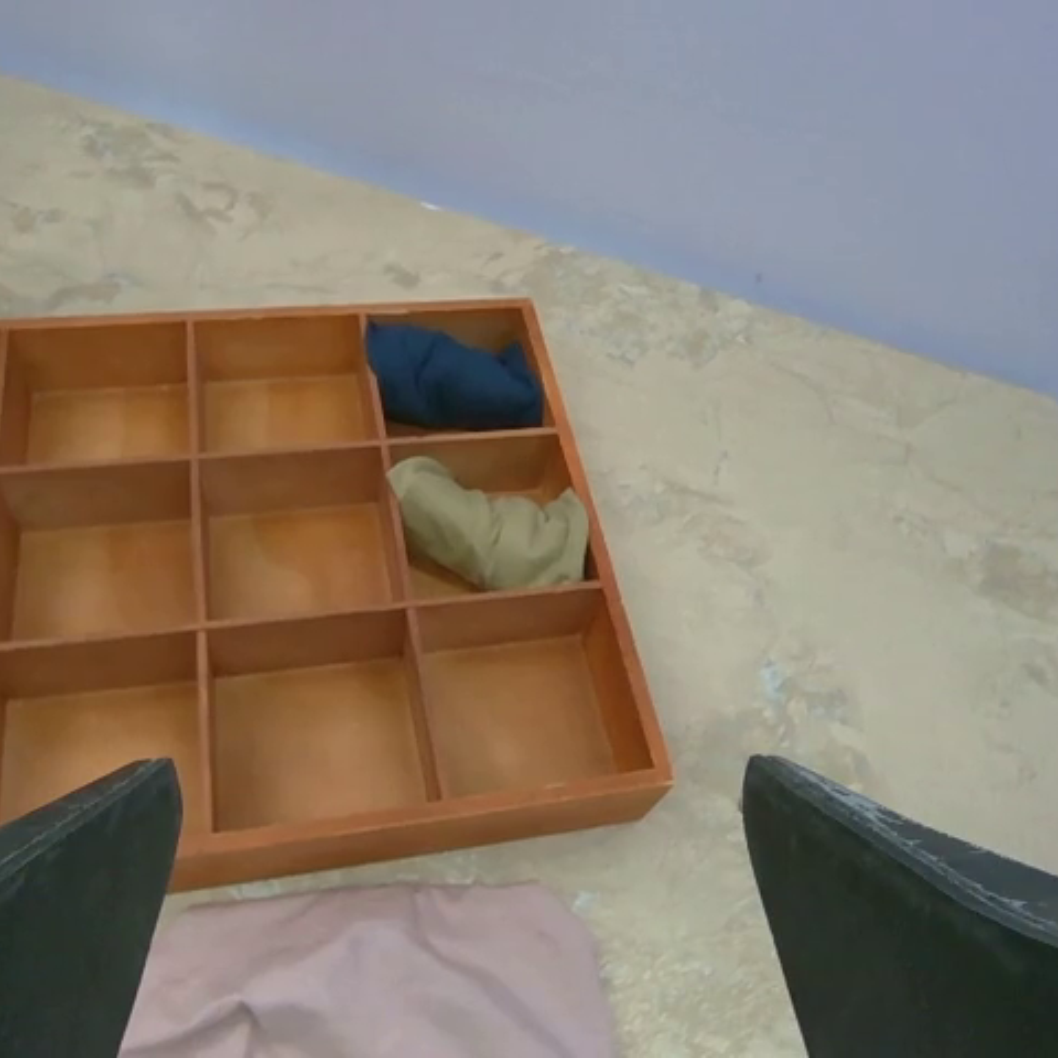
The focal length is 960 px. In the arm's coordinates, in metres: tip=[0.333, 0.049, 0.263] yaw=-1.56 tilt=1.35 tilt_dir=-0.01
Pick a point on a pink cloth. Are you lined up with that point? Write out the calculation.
Pink cloth: pixel (400, 970)
Going straight down, the gripper lands at: (386, 1018)
Error right in the picture: about 0.004 m
Error up in the picture: about 0.015 m
Picture right, in the arm's axes = (cos(yaw), sin(yaw)) = (cos(-1.56), sin(-1.56)) = (0.011, -1.000)
Picture up, in the arm's axes = (-sin(yaw), cos(yaw)) = (1.000, 0.011)
Move = error right * picture right + error up * picture up = 0.004 * (0.011, -1.000) + 0.015 * (1.000, 0.011) = (0.015, -0.004) m
Target = tip + move = (0.333, 0.049) + (0.015, -0.004) = (0.348, 0.045) m
Length of the move = sqrt(0.015^2 + (-0.004)^2) = 0.016 m
Lined up (within 0.02 m)? 0.016 < 0.02, so yes
